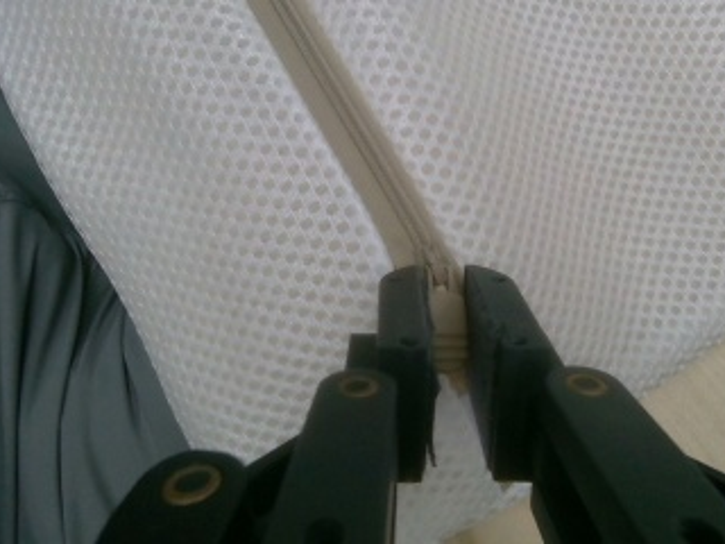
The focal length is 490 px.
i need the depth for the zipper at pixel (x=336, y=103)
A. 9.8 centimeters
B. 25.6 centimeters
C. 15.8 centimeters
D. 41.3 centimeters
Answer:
A. 9.8 centimeters
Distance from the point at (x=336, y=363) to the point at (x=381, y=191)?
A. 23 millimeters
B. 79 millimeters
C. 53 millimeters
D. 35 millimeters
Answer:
D. 35 millimeters
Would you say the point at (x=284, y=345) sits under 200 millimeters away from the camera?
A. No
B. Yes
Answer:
B. Yes
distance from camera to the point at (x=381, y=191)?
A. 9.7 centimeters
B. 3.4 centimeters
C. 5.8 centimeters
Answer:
A. 9.7 centimeters
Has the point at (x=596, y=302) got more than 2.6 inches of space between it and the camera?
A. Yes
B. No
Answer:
A. Yes
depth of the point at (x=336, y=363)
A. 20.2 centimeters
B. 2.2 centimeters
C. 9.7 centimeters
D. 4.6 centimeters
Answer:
C. 9.7 centimeters
